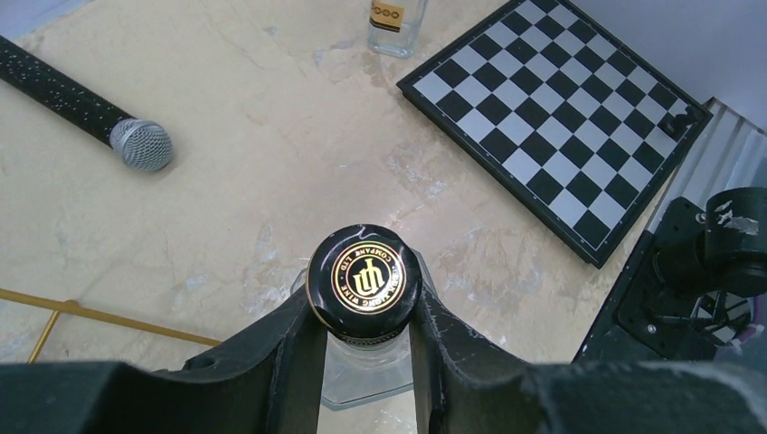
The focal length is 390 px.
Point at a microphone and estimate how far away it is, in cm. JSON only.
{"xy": [137, 137], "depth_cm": 36.7}
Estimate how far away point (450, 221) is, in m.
0.437
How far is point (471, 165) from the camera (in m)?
0.468
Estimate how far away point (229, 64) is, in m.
0.468
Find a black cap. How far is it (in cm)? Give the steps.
Position in the image: (363, 275)
Edge pixels: (325, 323), (404, 244)
Span in pixels = sqrt((404 - 325)^2 + (323 - 244)^2) = 112 px
Actual span: about 3.0 cm
Depth = focal length * actual span / span in pixels = 390 * 3.0 / 112 = 10.4 cm
